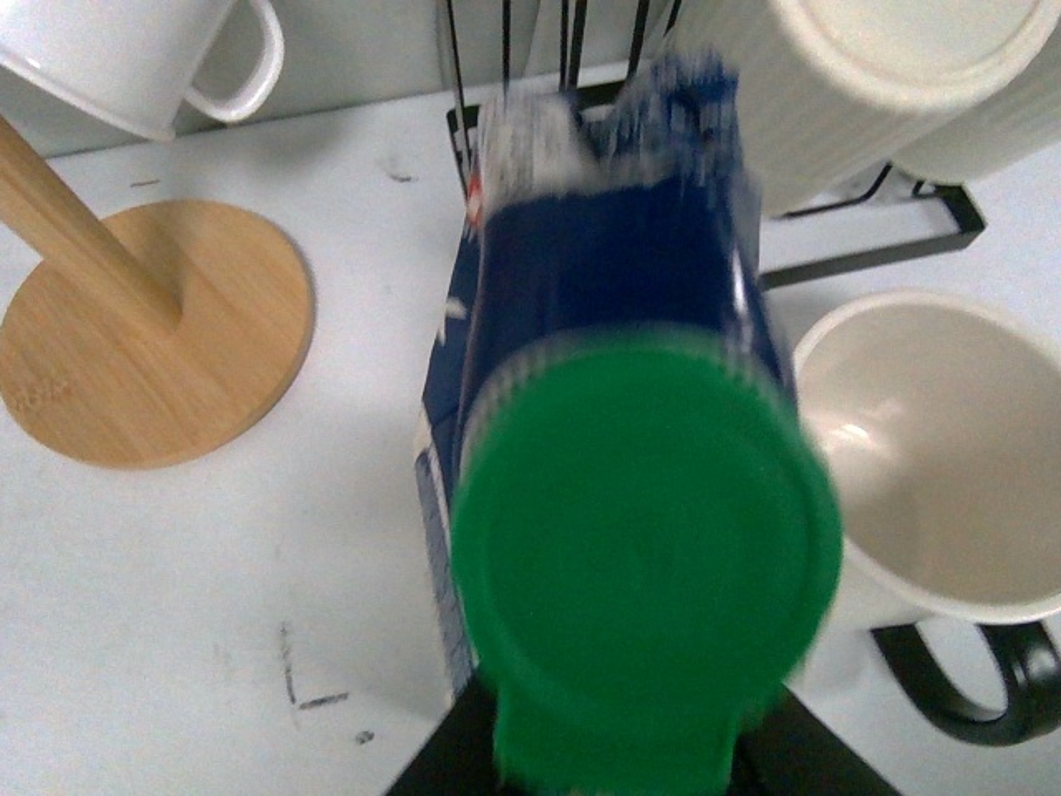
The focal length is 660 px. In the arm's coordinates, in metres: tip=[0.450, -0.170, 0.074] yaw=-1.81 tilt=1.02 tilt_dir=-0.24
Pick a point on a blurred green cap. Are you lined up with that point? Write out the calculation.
Blurred green cap: at (645, 548)
Going straight down, the gripper lands at: (588, 547)
Error right in the image ≈ 0.000 m
Error up in the image ≈ -0.013 m
Image right, in the arm's axes = (cos(yaw), sin(yaw)) = (cos(-1.81), sin(-1.81)) = (-0.237, -0.972)
Image up, in the arm's axes = (-sin(yaw), cos(yaw)) = (0.972, -0.237)
Move = error right × image right + error up × image up = 0.000 × (-0.237, -0.972) + (-0.013) × (0.972, -0.237) = (-0.013, 0.003) m
Target = tip + move = (0.450, -0.170) + (-0.013, 0.003) = (0.437, -0.167) m
Distance to move = √((-0.013)² + 0.003²) = 0.013 m
Lined up (within 0.02 m)? 0.013 < 0.02, so yes
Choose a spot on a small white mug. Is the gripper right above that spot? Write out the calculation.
Small white mug: at (135, 60)
Going straight down, the gripper lands at: (588, 547)
Error right in the image ≈ -0.116 m
Error up in the image ≈ 0.133 m
Image right, in the arm's axes = (cos(yaw), sin(yaw)) = (cos(-1.81), sin(-1.81)) = (-0.237, -0.972)
Image up, in the arm's axes = (-sin(yaw), cos(yaw)) = (0.972, -0.237)
Move = error right × image right + error up × image up = -0.116 × (-0.237, -0.972) + 0.133 × (0.972, -0.237) = (0.157, 0.081) m
Target = tip + move = (0.450, -0.170) + (0.157, 0.081) = (0.607, -0.089) m
Distance to move = √(0.157² + 0.081²) = 0.177 m
Lined up (within 0.02 m)? 0.177 ≥ 0.02, so no
